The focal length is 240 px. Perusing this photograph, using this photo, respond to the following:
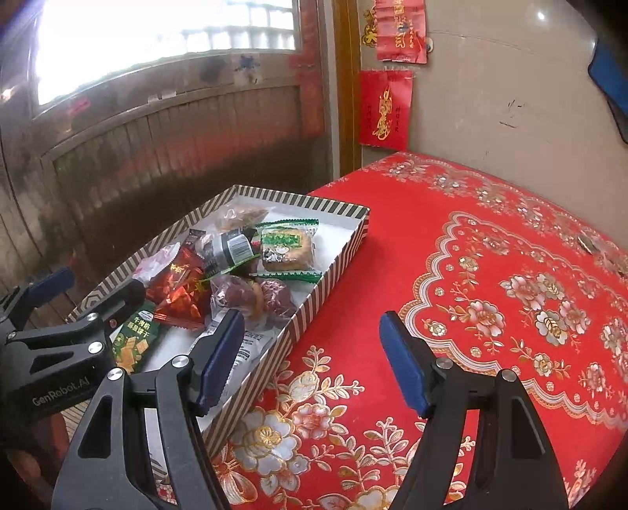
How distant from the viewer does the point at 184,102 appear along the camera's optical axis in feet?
1.11

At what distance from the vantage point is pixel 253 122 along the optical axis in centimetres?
48.3

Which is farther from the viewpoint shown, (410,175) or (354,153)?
(354,153)

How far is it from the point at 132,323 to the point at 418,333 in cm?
27.1

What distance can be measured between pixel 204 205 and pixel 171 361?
292mm

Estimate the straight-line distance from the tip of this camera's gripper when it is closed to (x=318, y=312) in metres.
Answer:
0.09

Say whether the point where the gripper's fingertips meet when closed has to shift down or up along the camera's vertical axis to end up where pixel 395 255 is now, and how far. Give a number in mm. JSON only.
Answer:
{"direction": "up", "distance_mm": 37}

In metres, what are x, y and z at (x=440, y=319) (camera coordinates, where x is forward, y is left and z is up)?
(0.195, -0.119, -0.058)

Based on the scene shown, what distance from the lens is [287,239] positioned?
0.23 metres

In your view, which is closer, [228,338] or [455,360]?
[228,338]

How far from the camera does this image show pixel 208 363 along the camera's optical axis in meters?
0.07

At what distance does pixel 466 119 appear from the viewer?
0.47 metres

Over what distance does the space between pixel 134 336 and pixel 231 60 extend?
20.19 inches

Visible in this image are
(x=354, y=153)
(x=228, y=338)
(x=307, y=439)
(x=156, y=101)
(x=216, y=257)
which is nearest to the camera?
(x=228, y=338)

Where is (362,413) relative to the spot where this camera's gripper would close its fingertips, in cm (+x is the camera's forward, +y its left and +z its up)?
(1.1, -3.4, -7.3)

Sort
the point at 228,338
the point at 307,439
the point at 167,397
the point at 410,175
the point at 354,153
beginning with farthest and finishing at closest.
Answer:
the point at 354,153
the point at 410,175
the point at 307,439
the point at 228,338
the point at 167,397

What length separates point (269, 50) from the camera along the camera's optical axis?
1.319 feet

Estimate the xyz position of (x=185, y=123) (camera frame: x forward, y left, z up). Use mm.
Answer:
(369, 242, 255)

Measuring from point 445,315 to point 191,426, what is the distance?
21.8 centimetres

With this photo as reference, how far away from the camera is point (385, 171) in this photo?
18.91 inches

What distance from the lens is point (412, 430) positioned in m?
0.12

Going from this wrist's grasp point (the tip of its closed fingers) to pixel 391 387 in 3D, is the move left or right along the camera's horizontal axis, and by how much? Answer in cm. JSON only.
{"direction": "right", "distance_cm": 5.8}

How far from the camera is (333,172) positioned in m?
0.76

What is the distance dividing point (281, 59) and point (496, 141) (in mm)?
587

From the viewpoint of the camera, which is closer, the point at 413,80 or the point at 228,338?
the point at 228,338

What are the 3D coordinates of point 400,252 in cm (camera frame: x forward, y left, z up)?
(27.1, -10.4, 0.5)

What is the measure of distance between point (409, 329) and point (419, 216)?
20.1 centimetres
